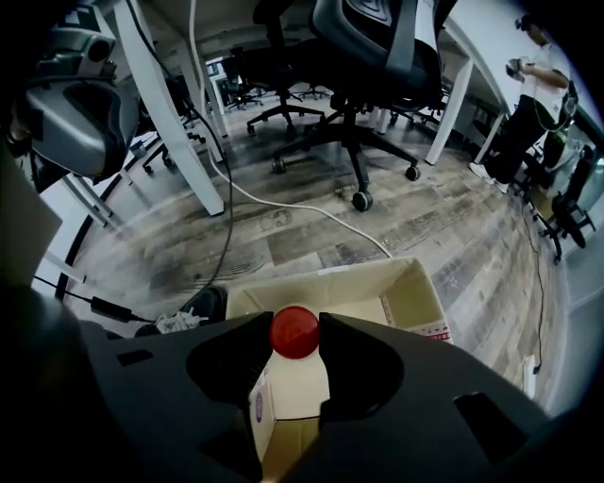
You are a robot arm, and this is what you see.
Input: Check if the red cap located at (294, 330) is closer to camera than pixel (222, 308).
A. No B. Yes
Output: B.
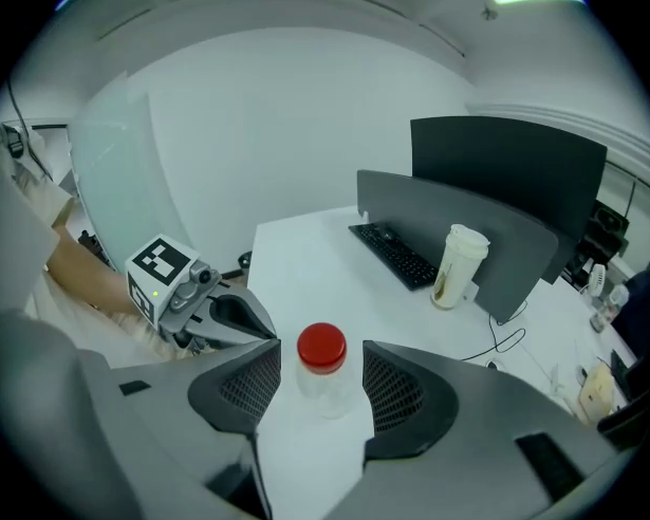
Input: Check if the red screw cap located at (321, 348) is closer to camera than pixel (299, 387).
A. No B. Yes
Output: B.
